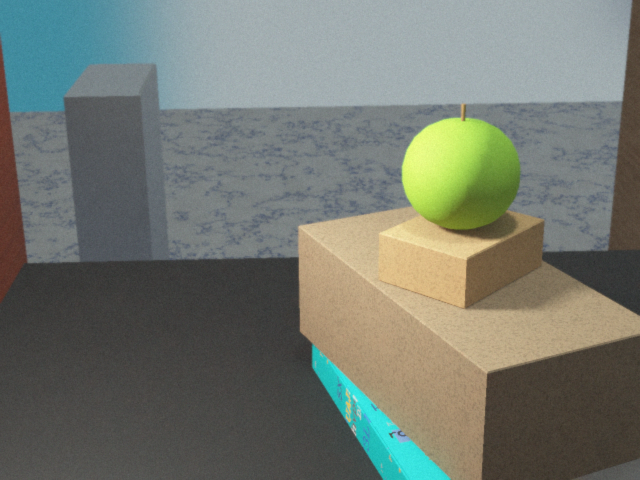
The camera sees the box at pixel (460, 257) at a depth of 0.597 m.
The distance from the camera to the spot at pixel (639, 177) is 2.642 m.
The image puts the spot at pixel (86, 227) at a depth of 1.807 m.
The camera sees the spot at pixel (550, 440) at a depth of 0.572 m.
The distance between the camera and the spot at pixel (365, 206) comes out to 3.454 m.
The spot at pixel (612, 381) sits 0.577 m from the camera.
